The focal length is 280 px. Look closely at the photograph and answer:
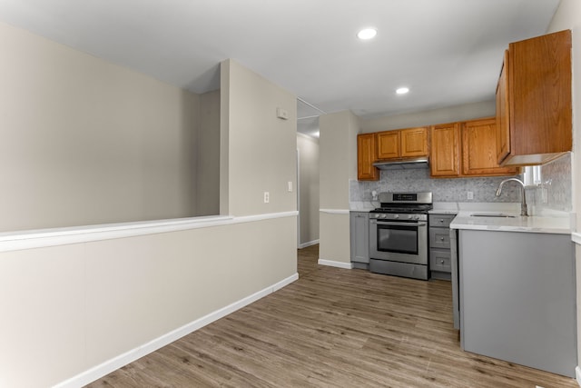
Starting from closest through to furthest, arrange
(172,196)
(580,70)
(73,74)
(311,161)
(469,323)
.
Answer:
(580,70) < (469,323) < (73,74) < (172,196) < (311,161)

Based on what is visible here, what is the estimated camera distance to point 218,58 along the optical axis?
2818 mm

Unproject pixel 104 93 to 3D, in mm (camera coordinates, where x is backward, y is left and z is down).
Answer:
(-2785, 1831, -994)

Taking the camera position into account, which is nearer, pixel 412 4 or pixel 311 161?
pixel 412 4

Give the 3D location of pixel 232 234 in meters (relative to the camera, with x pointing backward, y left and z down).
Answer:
(-2.88, 0.59, 0.42)

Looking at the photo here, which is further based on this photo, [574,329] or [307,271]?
[307,271]

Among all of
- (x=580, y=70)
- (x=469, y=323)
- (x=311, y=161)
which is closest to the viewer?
(x=580, y=70)

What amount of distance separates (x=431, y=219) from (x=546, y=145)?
2.18 meters

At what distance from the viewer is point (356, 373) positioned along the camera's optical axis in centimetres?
184

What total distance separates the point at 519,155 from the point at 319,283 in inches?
102

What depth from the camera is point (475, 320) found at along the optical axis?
6.70ft

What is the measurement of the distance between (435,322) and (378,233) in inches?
71.5

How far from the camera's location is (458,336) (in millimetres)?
2281

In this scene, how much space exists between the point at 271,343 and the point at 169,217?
2019 millimetres

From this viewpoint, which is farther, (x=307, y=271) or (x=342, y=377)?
(x=307, y=271)

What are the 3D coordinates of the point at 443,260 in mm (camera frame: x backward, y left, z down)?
(-3873, -2097, 909)

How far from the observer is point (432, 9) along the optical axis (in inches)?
81.2

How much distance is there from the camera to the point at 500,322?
1.96 m

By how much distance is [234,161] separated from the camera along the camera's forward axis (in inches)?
113

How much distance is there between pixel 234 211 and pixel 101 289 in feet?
4.27

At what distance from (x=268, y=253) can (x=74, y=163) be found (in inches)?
83.5

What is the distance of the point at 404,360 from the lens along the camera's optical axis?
1.98 meters

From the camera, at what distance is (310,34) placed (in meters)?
2.39
